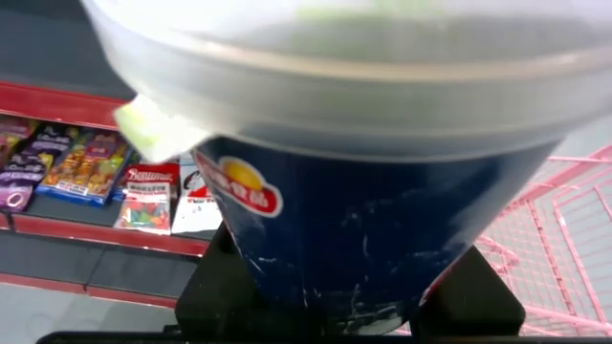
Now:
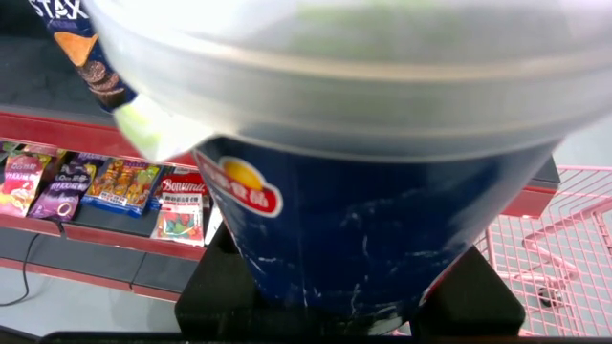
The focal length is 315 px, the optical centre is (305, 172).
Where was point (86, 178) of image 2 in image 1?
[41, 168]
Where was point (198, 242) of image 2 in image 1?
[164, 231]
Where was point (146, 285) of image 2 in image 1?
[104, 286]
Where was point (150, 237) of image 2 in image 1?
[113, 227]
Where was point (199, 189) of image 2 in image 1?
[167, 178]
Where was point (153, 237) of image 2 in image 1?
[116, 227]
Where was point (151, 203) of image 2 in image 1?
[115, 192]
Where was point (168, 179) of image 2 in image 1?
[134, 168]
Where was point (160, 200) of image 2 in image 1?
[124, 189]
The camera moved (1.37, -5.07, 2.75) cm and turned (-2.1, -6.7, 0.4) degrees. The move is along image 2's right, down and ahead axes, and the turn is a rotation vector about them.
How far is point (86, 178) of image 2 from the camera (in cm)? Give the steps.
Match in image 1: (41, 168)
Lens distortion: small
Without the rotation = (41, 168) rotated by (2.1, 6.7, -0.4) degrees = (98, 159)
Shift in y = 159 - 178 = -19 px
Pixels from centre = 159 - 172 = -13 px
Depth = (focal length * move down - pixels from centre * move ahead) / shift = (315 * (-5.07) - (-13) * 2.75) / (-19) = (-1597.05 - (-35.75)) / (-19) = -1561.3 / (-19) = 82.2 cm
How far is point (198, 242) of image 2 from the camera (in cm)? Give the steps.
Match in image 1: (164, 231)
Lens distortion: small
Without the rotation = (164, 231) rotated by (2.1, 6.7, -0.4) degrees = (207, 218)
Shift in y = 218 - 242 = -24 px
Pixels from centre = 218 - 172 = 46 px
Depth = (focal length * move down - pixels from centre * move ahead) / shift = (315 * (-5.07) - 46 * 2.75) / (-24) = (-1597.05 - 126.5) / (-24) = -1723.55 / (-24) = 71.8 cm
